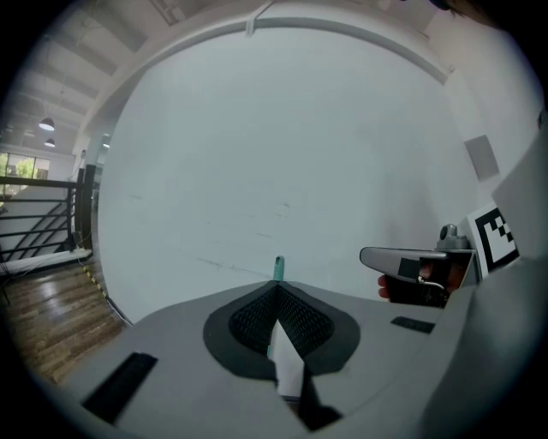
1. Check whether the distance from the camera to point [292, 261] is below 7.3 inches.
No.
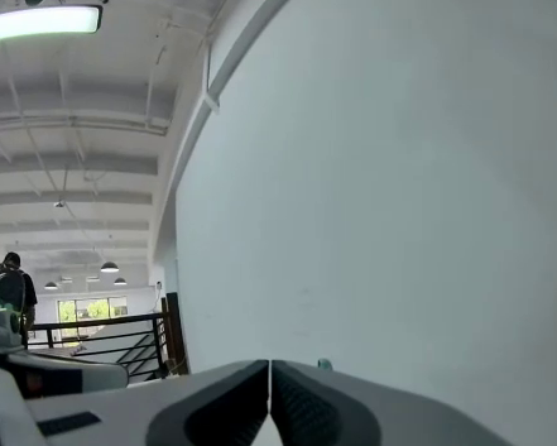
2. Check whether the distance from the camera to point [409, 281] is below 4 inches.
No.
